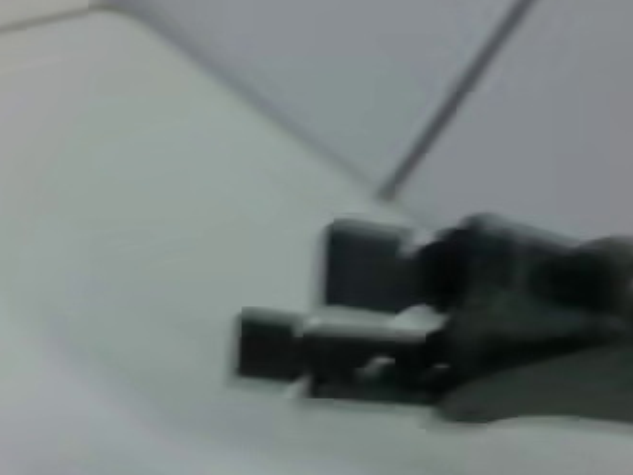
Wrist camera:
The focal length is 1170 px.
**Question:** quick check: the point at (142, 318) or the point at (532, 56) closer to cam? Use a full sentence.
**Answer:** Looking at the point at (142, 318) and the point at (532, 56), what sits nearer the lens is the point at (142, 318).

**Question:** quick check: the point at (167, 56) or the point at (10, 66) closer to cam? Use a full sentence.
**Answer:** Looking at the point at (167, 56) and the point at (10, 66), what sits nearer the lens is the point at (10, 66).

**Question:** quick check: the point at (628, 148) or the point at (110, 431) closer to cam? Use a full sentence.
**Answer:** Looking at the point at (628, 148) and the point at (110, 431), what sits nearer the lens is the point at (110, 431).

**Question:** What depth does the camera see the point at (238, 202) at, in metres? Use a full sentence.
**Answer:** The point at (238, 202) appears at a camera distance of 0.612 meters.

**Question:** Quick check: how far is the point at (532, 56) from the point at (142, 318), in metres? Use a full sentence.
**Answer:** The distance from the point at (532, 56) to the point at (142, 318) is 0.292 meters.

